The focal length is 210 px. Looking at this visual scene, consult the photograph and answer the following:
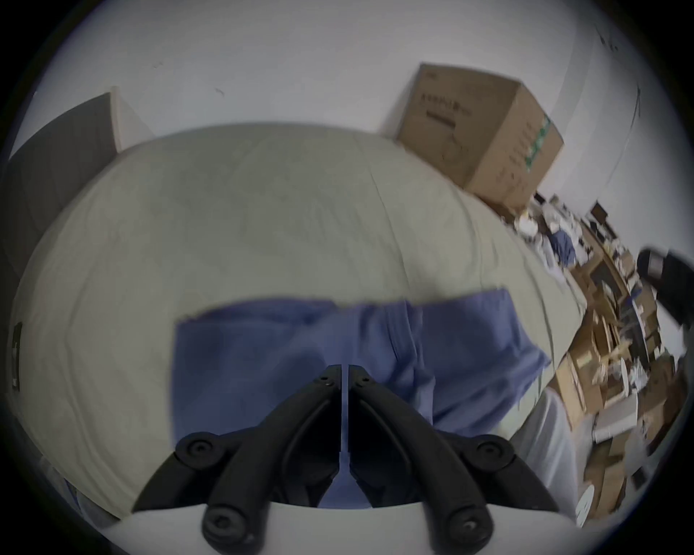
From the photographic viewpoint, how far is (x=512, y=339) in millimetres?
224

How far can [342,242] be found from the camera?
0.885ft

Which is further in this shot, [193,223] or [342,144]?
[342,144]

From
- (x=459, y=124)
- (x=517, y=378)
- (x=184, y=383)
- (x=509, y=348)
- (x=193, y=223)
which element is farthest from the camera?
(x=459, y=124)

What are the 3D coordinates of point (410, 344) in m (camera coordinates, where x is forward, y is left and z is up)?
(0.189, -0.062, -0.065)

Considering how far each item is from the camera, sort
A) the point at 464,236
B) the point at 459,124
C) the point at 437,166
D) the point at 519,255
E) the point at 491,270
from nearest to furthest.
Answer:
the point at 491,270 → the point at 464,236 → the point at 519,255 → the point at 459,124 → the point at 437,166

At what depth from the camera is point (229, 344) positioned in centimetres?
14.9

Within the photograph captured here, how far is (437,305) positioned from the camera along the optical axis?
23.7cm

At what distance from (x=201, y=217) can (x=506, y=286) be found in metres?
0.531

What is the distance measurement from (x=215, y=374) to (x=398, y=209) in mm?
374

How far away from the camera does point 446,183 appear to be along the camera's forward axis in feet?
1.973

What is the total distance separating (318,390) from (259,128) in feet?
2.778

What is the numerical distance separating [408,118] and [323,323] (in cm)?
114.5

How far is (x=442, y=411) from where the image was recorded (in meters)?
0.155

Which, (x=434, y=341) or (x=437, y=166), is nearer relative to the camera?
(x=434, y=341)

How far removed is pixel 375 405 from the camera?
0.070 meters

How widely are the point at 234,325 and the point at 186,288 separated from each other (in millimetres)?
78

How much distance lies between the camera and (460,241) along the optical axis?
36.0 centimetres

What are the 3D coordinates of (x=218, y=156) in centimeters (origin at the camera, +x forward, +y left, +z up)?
(37.5, 31.1, 29.3)

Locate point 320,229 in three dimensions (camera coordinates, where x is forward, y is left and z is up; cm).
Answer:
(27.6, 3.8, 6.7)

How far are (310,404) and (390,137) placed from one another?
1.176m

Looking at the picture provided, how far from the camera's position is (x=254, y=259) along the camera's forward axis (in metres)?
0.219

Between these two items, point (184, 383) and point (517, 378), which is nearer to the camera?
point (184, 383)
